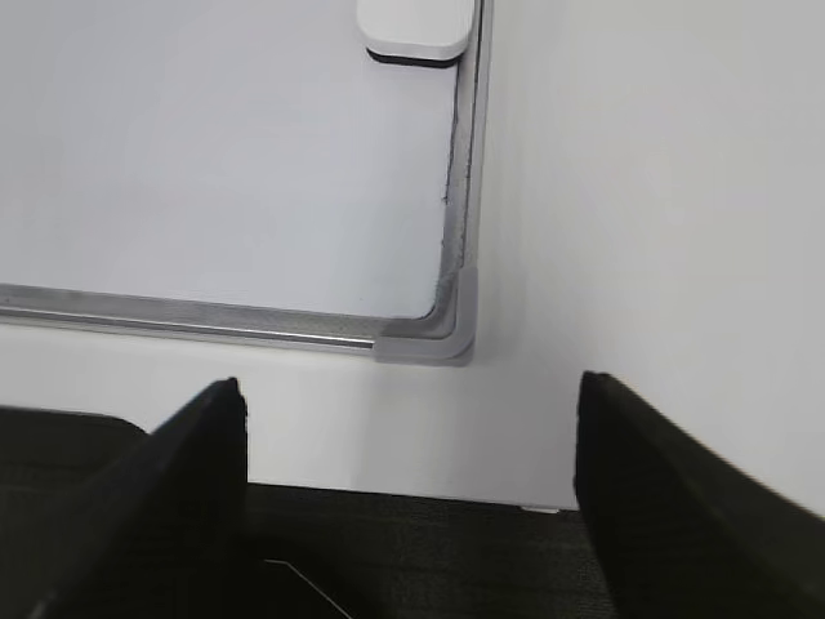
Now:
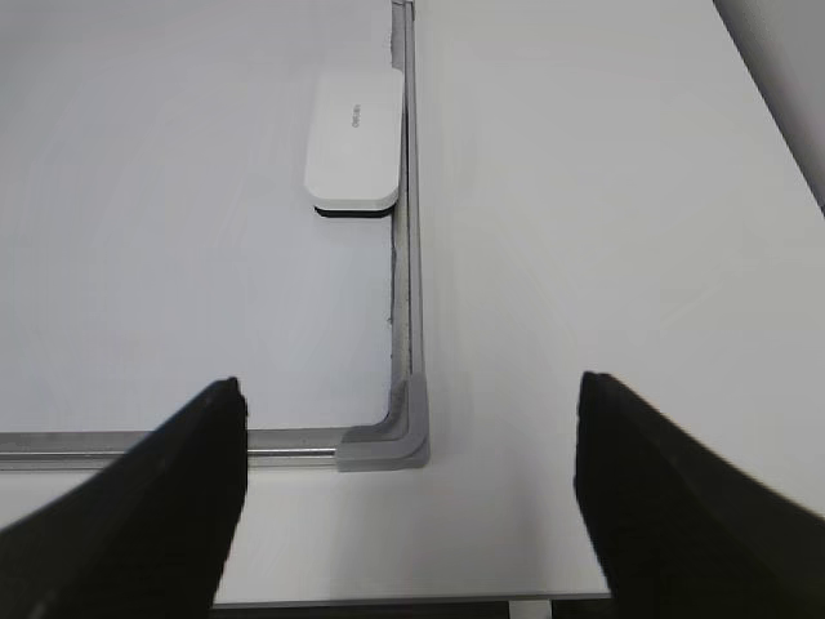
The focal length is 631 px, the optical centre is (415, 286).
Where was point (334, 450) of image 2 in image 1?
[372, 343]
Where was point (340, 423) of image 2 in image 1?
[381, 313]
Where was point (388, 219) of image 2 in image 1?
[453, 72]
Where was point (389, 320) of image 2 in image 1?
[444, 199]
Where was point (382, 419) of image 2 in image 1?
[426, 313]
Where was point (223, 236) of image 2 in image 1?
[259, 77]
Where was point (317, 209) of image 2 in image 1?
[370, 52]
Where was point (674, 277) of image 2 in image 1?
[784, 175]
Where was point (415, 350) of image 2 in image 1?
[470, 237]
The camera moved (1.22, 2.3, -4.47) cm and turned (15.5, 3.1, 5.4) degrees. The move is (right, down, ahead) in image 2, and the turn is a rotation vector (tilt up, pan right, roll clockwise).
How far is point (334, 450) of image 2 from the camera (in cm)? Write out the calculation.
In image 1: (372, 343)
Lens distortion: small
Corrected for the turn = (372, 343) rotated by (-15.5, -3.1, -5.4) degrees = (348, 530)
Shift in y = 530 - 450 = 80 px
Pixels from centre = 530 - 286 = 244 px
Depth = (focal length * move down - pixels from centre * move ahead) / shift = (631 * 2.3 - 244 * (-4.47)) / 80 = (1451.3 - (-1090.68)) / 80 = 2541.98 / 80 = 31.8 cm
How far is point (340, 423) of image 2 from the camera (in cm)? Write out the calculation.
In image 1: (381, 313)
Lens distortion: small
Corrected for the turn = (381, 313) rotated by (-15.5, -3.1, -5.4) degrees = (355, 496)
Shift in y = 496 - 423 = 73 px
Pixels from centre = 496 - 286 = 210 px
Depth = (focal length * move down - pixels from centre * move ahead) / shift = (631 * 2.3 - 210 * (-4.47)) / 73 = (1451.3 - (-938.7)) / 73 = 2390 / 73 = 32.7 cm
